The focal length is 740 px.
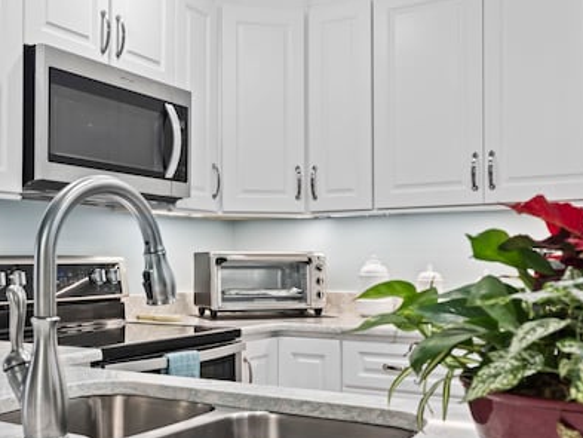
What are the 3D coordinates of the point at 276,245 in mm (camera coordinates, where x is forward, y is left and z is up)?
(3996, 82, -146)

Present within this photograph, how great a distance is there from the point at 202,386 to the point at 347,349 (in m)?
1.67

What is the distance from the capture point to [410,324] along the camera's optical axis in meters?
0.78

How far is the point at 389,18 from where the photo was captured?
342 cm

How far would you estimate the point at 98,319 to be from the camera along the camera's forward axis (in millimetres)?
2921

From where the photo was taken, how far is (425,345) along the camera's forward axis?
0.72m

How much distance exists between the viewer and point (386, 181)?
3391mm

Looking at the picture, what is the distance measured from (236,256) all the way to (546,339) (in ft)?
8.99

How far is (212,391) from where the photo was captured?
146 cm

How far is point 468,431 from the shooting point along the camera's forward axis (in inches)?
44.4

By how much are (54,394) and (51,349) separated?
0.06 m

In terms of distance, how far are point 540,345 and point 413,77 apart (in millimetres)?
2789

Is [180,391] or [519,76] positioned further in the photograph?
[519,76]

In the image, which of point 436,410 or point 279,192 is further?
point 279,192

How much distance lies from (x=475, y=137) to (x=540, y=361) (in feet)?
8.72

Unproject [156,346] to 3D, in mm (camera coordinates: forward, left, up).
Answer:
(2394, 446, -421)

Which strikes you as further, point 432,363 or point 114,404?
point 114,404

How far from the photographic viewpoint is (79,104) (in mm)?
2566

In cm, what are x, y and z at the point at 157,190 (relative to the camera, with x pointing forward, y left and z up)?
(290, 53, 11)

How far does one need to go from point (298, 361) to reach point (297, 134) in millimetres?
1095

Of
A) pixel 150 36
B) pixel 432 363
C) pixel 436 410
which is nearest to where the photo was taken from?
pixel 432 363

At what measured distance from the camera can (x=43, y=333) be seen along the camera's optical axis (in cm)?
99

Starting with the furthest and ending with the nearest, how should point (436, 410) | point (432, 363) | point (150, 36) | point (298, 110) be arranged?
point (298, 110), point (150, 36), point (436, 410), point (432, 363)
